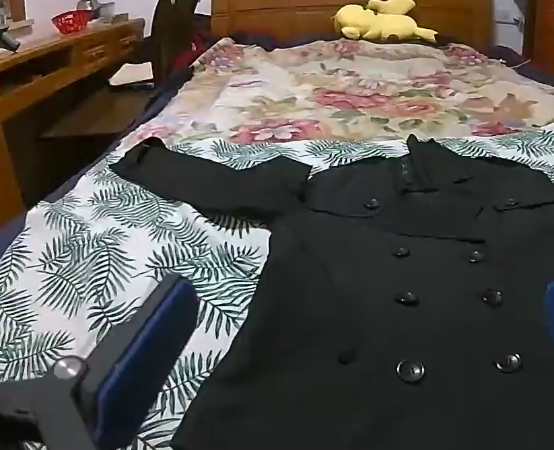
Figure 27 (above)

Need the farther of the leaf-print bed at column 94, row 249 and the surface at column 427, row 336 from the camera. Comparing the surface at column 427, row 336 and the leaf-print bed at column 94, row 249, the more distant object is the leaf-print bed at column 94, row 249.
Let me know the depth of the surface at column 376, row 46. The surface at column 376, row 46 appears at a camera distance of 65 inches.
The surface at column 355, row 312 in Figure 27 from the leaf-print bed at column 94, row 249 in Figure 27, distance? A string stretched from the surface at column 355, row 312 in Figure 27 to the leaf-print bed at column 94, row 249 in Figure 27 would measure 14 inches.
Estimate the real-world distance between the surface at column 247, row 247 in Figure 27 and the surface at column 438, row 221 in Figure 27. The straight-line distance between the surface at column 247, row 247 in Figure 27 and the surface at column 438, row 221 in Figure 27 is 11 inches.
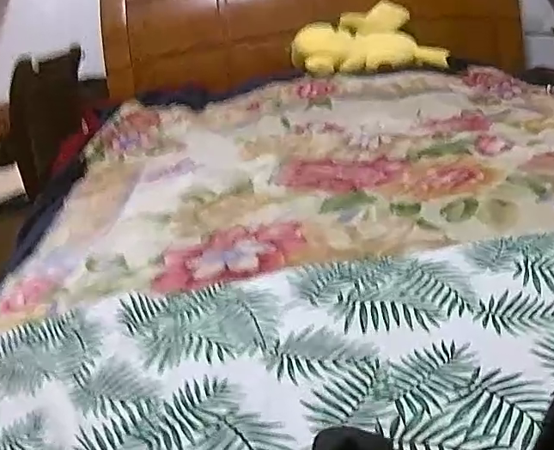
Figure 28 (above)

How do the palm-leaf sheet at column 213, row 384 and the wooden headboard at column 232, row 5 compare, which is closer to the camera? Depth-wise, of the palm-leaf sheet at column 213, row 384 and the wooden headboard at column 232, row 5, the nearer is the palm-leaf sheet.
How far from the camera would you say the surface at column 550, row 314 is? The surface at column 550, row 314 sits 18 inches from the camera.
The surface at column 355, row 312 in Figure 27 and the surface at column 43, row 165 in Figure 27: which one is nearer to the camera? Of the surface at column 355, row 312 in Figure 27 and the surface at column 43, row 165 in Figure 27, the one in front from the camera's view is the surface at column 355, row 312 in Figure 27.
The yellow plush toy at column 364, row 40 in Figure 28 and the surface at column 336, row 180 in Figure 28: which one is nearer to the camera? When the yellow plush toy at column 364, row 40 in Figure 28 and the surface at column 336, row 180 in Figure 28 are compared by distance to the camera, the closer is the surface at column 336, row 180 in Figure 28.
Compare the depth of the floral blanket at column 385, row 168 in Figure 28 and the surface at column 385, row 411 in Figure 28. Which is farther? Comparing the floral blanket at column 385, row 168 in Figure 28 with the surface at column 385, row 411 in Figure 28, the object at greater depth is the floral blanket at column 385, row 168 in Figure 28.
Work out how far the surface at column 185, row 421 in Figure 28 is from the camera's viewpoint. The depth of the surface at column 185, row 421 in Figure 28 is 16 inches.
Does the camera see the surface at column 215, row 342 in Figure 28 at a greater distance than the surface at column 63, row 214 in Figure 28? No
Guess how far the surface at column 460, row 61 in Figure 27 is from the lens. The depth at the surface at column 460, row 61 in Figure 27 is 62 inches.
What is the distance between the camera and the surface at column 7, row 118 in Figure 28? The range from the camera to the surface at column 7, row 118 in Figure 28 is 72 inches.
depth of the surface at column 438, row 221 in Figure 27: Along the camera's viewing axis, the surface at column 438, row 221 in Figure 27 is 22 inches out.
